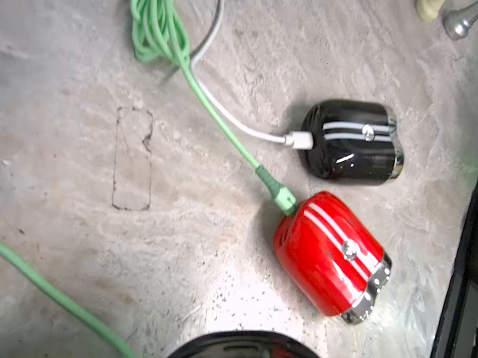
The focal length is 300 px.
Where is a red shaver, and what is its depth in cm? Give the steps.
Position in the image: (328, 253)
Edge pixels: (294, 213), (373, 305)
Apparent size = sqrt((373 - 294)^2 + (305 - 213)^2) = 121 px
Physical size ≈ 6.6 cm
Distance from the camera = focal length * physical size / apparent size = 300 * 6.6 / 121 = 16.4 cm
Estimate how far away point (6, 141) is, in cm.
13.9
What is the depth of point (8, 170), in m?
0.137
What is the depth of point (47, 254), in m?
0.137
